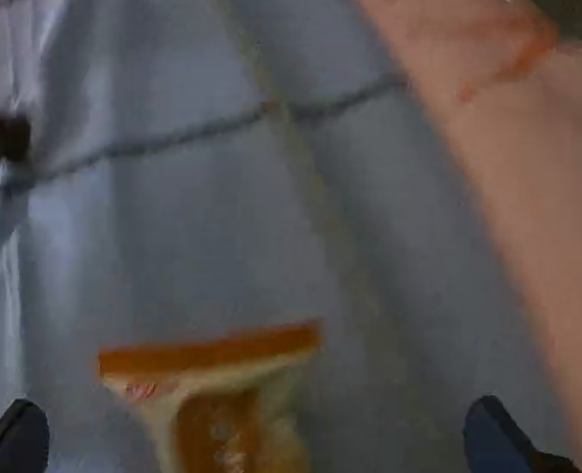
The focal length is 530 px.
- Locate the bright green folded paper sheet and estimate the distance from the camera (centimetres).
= Bright green folded paper sheet not found.
- Give a pixel on an orange snack packet, and its distance along the optical axis in centimetres.
= (x=230, y=469), 12.7 centimeters
